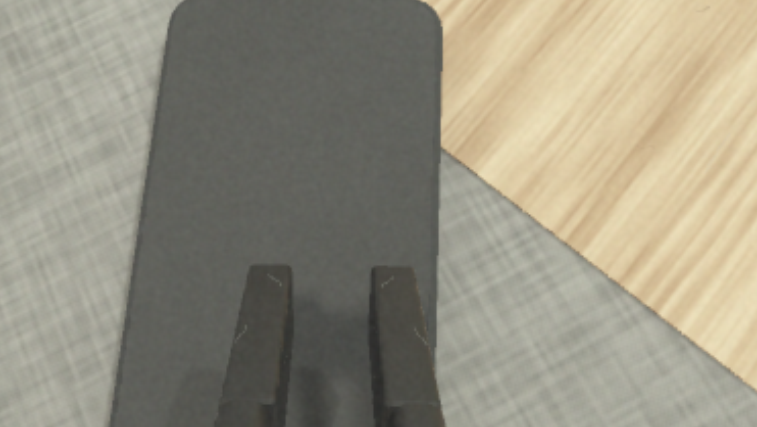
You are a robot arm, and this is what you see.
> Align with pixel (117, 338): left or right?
Left.
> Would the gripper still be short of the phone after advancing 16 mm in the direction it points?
Yes.
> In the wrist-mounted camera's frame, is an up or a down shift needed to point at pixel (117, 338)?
Down.
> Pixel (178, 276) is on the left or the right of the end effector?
Left.
